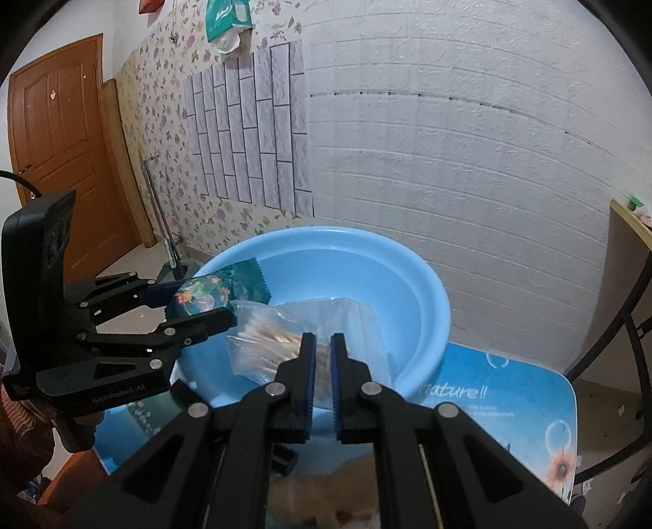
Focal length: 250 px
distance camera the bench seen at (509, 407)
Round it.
19 cm.

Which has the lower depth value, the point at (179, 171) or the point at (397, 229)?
The point at (397, 229).

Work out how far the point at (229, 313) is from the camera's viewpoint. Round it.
16 cm.

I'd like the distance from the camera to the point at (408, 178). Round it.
59 cm.

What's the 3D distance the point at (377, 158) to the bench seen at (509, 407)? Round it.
62 cm.

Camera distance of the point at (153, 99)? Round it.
86 cm.

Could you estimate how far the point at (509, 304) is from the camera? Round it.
61 cm.

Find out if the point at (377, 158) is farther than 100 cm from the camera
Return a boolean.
False

